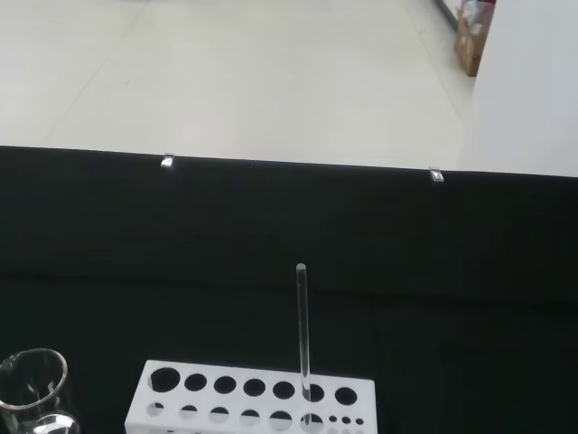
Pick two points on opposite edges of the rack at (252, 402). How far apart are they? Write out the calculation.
Actual span: about 22.7 cm
Edges: (134, 396), (375, 396)
Span in the image = 375 - 134 = 241 px
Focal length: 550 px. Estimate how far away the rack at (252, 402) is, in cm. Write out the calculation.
Depth = focal length * actual span / span in the image = 550 * 22.7 / 241 = 51.8 cm
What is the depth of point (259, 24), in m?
3.60
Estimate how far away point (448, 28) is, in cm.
373.4
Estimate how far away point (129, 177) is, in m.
0.96
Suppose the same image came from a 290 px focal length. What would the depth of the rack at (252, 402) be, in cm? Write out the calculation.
Depth = focal length * actual span / span in the image = 290 * 22.7 / 241 = 27.3 cm
